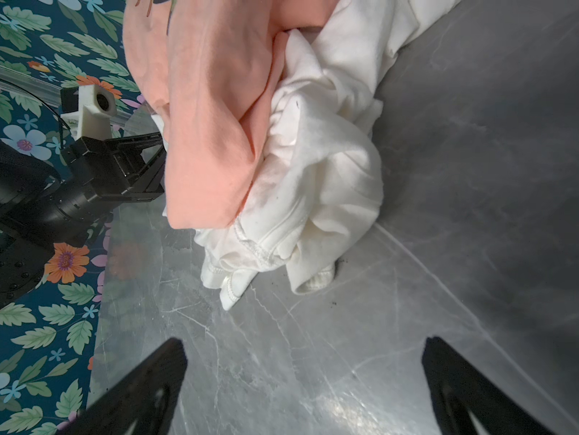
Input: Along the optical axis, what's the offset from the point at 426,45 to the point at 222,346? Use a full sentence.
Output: The point at 222,346 is more remote from the camera than the point at 426,45 by 11.1cm.
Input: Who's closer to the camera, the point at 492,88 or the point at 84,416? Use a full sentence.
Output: Comparing the point at 492,88 with the point at 84,416, the nearer to the camera is the point at 84,416.
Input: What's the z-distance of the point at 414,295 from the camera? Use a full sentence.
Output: In camera coordinates, the point at 414,295 has a depth of 12.7cm.
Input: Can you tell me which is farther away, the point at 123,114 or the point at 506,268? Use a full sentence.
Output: Of the point at 123,114 and the point at 506,268, the more distant from the viewpoint is the point at 123,114.
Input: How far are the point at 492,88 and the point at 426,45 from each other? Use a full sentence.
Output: In the real scene, the point at 492,88 and the point at 426,45 are separated by 4.7cm, point to point.
